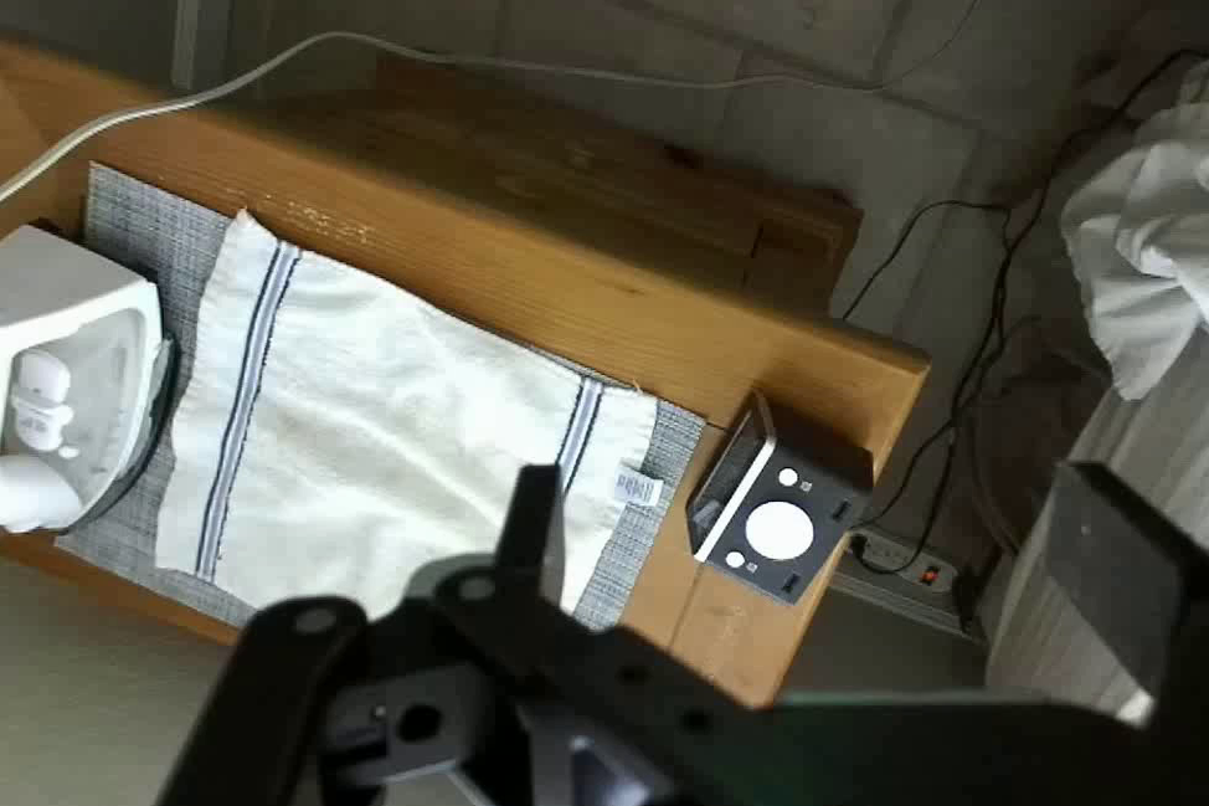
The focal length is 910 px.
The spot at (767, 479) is 69 mm above the work surface.
